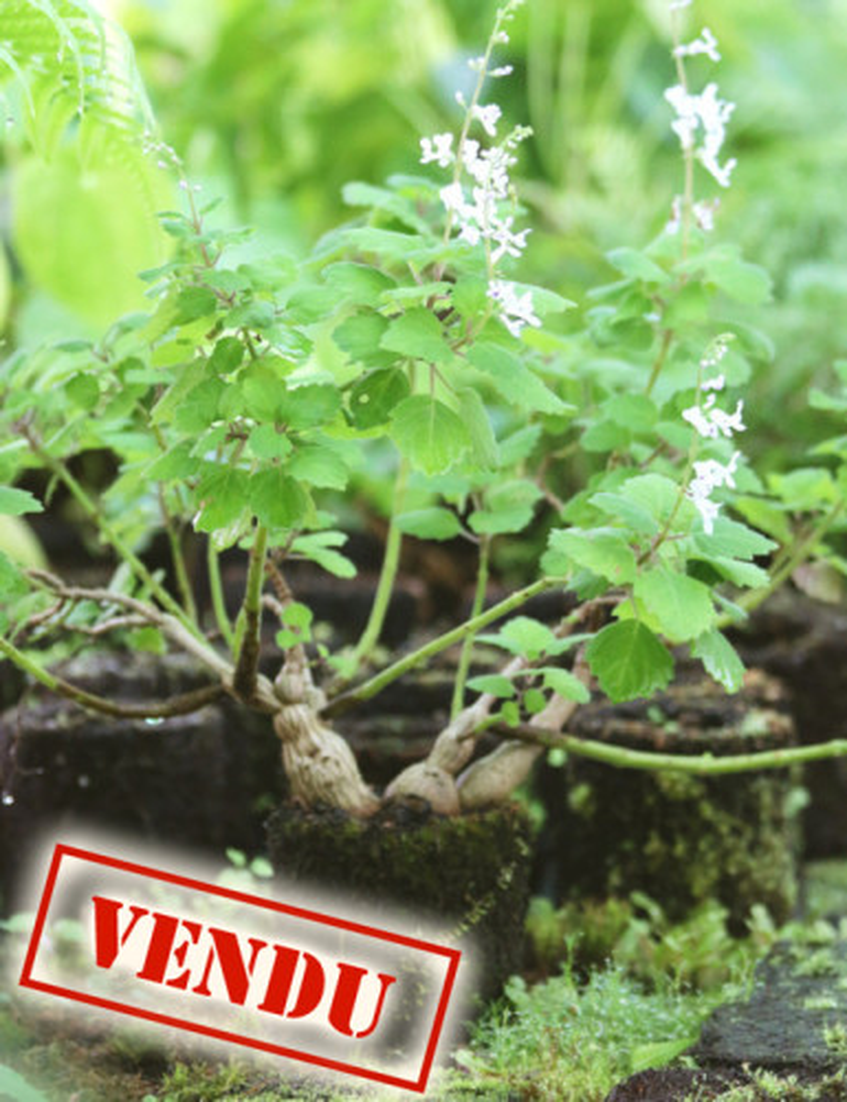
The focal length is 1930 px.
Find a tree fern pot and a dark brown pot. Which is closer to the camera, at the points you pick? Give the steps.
Tree fern pot: pixel (678, 806), depth ≈ 85.6 cm
Dark brown pot: pixel (421, 872), depth ≈ 72.9 cm
Depths: 72.9 < 85.6
Closer to the camera: dark brown pot
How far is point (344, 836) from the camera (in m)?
0.731
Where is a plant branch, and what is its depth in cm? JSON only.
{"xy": [436, 647], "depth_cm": 69.8}
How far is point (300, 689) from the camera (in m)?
0.754
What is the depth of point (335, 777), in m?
0.750
